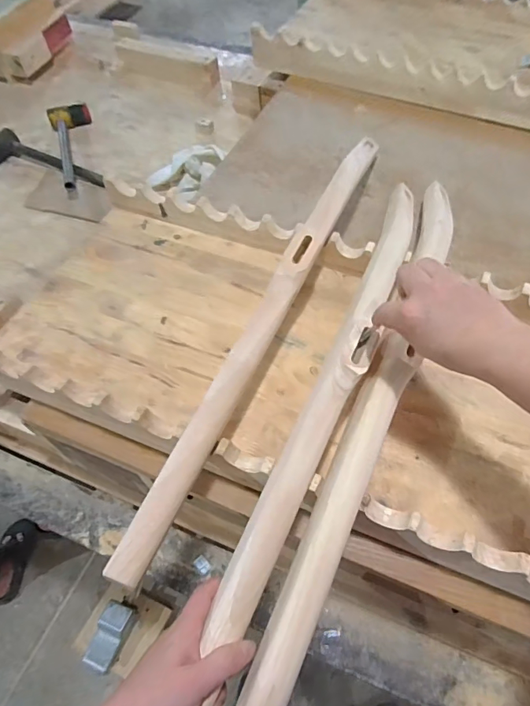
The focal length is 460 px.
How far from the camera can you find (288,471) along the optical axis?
0.41m

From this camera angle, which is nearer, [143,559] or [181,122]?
[143,559]

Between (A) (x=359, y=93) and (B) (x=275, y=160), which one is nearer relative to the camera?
(B) (x=275, y=160)

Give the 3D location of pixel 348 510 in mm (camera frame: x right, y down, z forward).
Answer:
(75, 143, 393)

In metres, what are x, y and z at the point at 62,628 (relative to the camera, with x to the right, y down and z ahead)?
(-0.572, 0.784, 1.234)

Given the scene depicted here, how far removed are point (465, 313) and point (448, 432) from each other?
7.51 inches

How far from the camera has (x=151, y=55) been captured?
4.319ft

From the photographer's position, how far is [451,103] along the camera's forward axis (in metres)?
0.89

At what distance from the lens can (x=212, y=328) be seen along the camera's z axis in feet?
2.01

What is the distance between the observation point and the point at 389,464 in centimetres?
48.6

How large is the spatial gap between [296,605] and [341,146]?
2.499ft

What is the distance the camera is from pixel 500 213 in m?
0.75

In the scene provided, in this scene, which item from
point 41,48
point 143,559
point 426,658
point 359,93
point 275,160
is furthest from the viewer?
point 41,48

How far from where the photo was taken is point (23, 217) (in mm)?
1027

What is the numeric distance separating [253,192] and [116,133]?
57.7 centimetres

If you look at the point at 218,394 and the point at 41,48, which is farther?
the point at 41,48

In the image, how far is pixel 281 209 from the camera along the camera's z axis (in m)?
0.76

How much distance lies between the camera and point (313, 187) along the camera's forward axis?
0.79m

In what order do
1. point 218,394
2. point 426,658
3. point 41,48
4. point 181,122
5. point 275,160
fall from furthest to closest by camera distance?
point 41,48 → point 181,122 → point 275,160 → point 426,658 → point 218,394

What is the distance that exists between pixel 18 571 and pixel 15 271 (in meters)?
0.87

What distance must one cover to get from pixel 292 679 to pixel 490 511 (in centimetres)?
26.3

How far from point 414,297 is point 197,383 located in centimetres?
28.5

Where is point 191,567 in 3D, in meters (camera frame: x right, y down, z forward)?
(-0.103, 0.303, 0.613)
